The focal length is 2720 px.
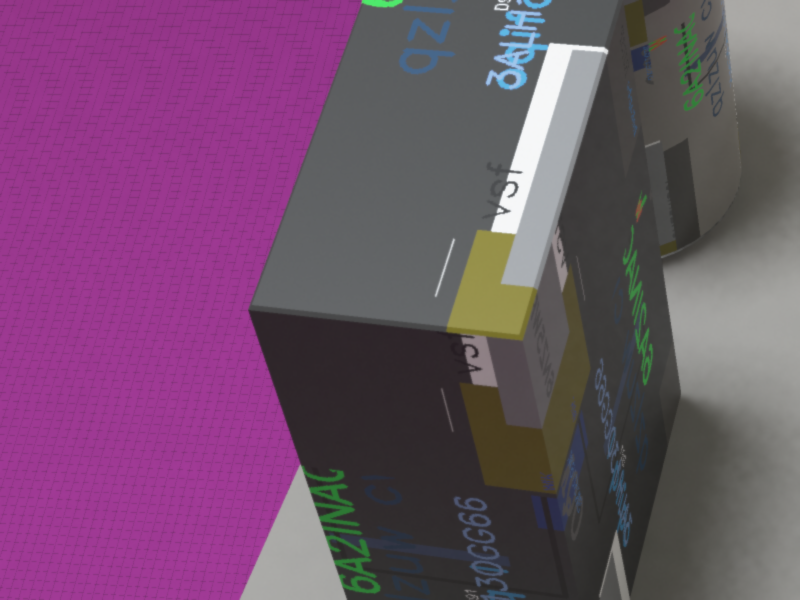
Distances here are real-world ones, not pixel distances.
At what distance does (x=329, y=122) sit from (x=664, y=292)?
0.413 ft

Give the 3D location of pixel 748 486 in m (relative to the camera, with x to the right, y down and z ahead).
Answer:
(0.090, 0.048, 0.699)

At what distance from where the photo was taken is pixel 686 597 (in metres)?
0.68

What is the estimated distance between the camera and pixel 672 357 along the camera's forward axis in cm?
70.3

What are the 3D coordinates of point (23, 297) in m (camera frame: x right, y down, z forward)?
(-0.329, -0.002, 2.381)

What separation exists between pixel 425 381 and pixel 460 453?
0.085 feet

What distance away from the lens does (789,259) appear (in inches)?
29.24

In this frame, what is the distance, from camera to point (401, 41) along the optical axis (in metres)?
0.61

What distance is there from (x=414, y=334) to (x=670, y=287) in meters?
0.20

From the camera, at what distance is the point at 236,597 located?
7.044 ft

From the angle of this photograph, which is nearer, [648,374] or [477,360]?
[477,360]

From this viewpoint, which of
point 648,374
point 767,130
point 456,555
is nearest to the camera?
point 456,555

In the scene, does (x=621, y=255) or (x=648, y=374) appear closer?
(x=621, y=255)

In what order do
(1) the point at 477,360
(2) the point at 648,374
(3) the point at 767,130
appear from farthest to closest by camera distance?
(3) the point at 767,130, (2) the point at 648,374, (1) the point at 477,360

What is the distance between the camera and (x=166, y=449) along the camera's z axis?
2250mm

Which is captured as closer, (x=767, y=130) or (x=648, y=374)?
(x=648, y=374)

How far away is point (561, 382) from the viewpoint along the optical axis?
58.8cm

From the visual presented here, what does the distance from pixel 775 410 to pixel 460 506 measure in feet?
0.44

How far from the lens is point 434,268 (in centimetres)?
56.6

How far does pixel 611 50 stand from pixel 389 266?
0.248 feet

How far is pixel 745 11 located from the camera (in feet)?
2.63

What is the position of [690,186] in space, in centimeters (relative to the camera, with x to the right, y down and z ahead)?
(7.8, -3.0, 72.9)

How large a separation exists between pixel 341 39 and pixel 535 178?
194.9 cm
